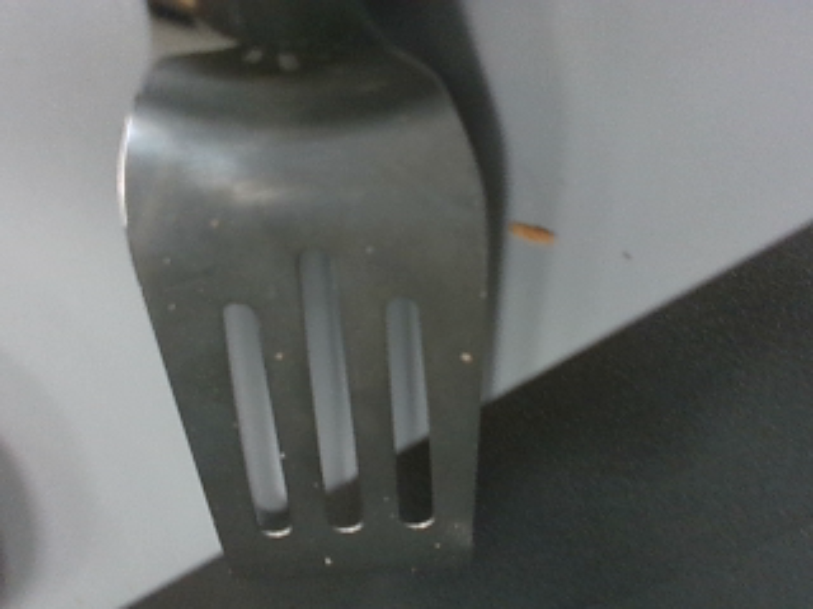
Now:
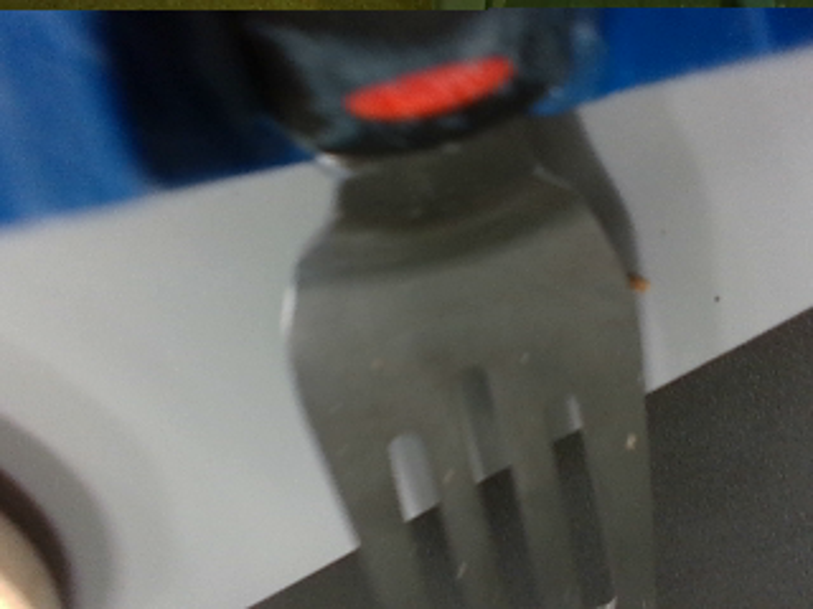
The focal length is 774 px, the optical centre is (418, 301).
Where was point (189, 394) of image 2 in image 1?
[99, 354]
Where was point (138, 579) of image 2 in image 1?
[67, 546]
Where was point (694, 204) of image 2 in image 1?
[598, 166]
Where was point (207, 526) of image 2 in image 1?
[130, 493]
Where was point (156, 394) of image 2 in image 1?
[65, 353]
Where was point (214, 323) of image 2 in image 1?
[117, 280]
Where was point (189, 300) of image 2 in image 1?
[89, 255]
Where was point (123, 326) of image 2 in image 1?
[25, 280]
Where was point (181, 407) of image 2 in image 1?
[92, 367]
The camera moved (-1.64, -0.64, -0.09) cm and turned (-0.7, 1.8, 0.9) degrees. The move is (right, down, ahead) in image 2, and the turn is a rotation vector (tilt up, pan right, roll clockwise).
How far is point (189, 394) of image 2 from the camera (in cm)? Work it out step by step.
Match in image 1: (99, 354)
Lens distortion: small
Without the rotation = (99, 354) rotated by (0.7, -1.8, -0.9) degrees = (71, 350)
Shift in x = 71 - 189 = -118 px
Pixels from centre = 71 - 418 = -347 px
Depth = (focal length × move right - pixels from centre × move ahead) / shift = (774 × (-1.64) - (-347) × (-0.09)) / (-118) = (-1269.36 - 31.23) / (-118) = -1300.59 / (-118) = 11.0 cm
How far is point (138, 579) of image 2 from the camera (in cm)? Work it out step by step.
Match in image 1: (67, 546)
Lens distortion: small
Without the rotation = (67, 546) rotated by (0.7, -1.8, -0.9) degrees = (43, 545)
Shift in x = 43 - 138 = -95 px
Pixels from centre = 43 - 418 = -375 px
Depth = (focal length × move right - pixels from centre × move ahead) / shift = (774 × (-1.64) - (-375) × (-0.09)) / (-95) = (-1269.36 - 33.75) / (-95) = -1303.11 / (-95) = 13.7 cm
